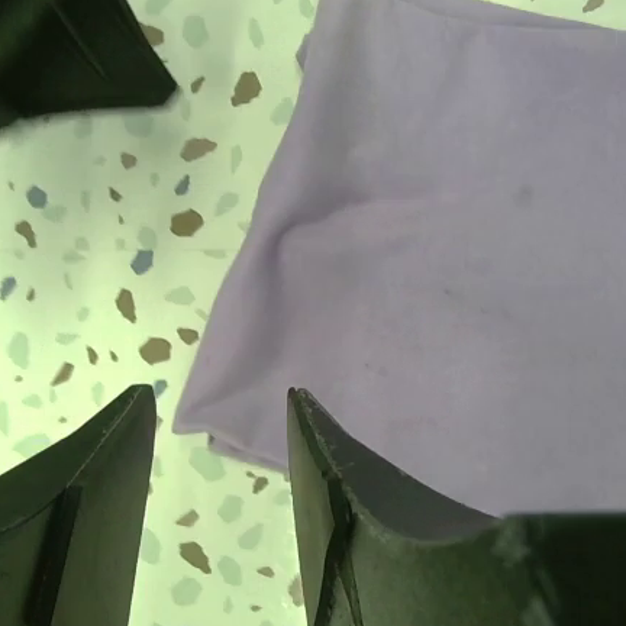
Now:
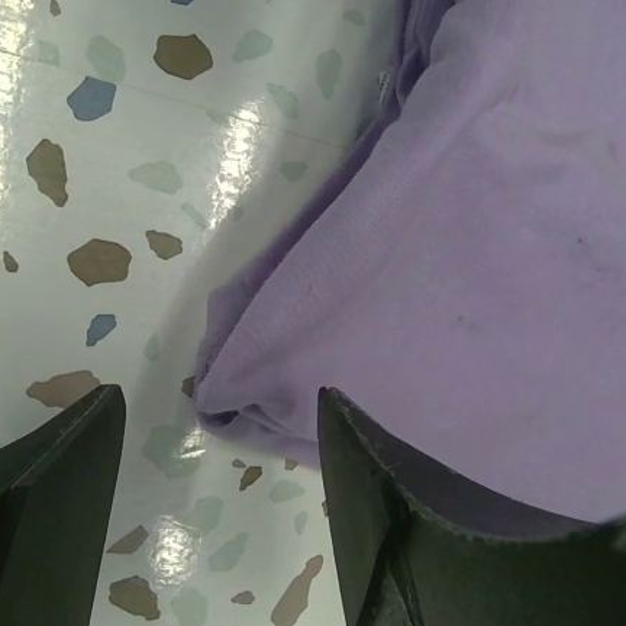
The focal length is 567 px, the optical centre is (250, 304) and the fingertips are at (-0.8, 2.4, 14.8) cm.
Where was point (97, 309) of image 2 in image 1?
[156, 377]
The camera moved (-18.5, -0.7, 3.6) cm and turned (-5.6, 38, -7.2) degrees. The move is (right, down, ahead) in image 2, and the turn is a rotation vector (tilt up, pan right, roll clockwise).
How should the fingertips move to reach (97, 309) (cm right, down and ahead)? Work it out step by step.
Same point in image 1: (156, 377)
Lens distortion: small
With the camera's turn undone = (156, 377) rotated by (5.6, -38, 7.2) degrees = (-373, 290)
Disparity in x = -373 - 97 = -470 px
Pixels from centre = -373 - 250 = -623 px
Depth = (focal length · move right - pixels from centre · move ahead) / disparity = (567 · (-18.5) - (-623) · 3.6) / (-470) = (-10489.5 - (-2242.8)) / (-470) = -8246.7 / (-470) = 17.5 cm
Right of the camera = (x - centre x) · depth / focal length = (97 - 250) · 17.5 / 567 = -4.7 cm
Down from the camera = (y - centre y) · depth / focal length = (309 - 304) · 17.5 / 567 = 0.2 cm
From the fingertips = (right, down, depth) - fingertips = (-4.7, 0.2, 17.5) - (-0.8, 2.4, 14.8) = (-3.9, -2.2, 2.7) cm
Between the fingers? no
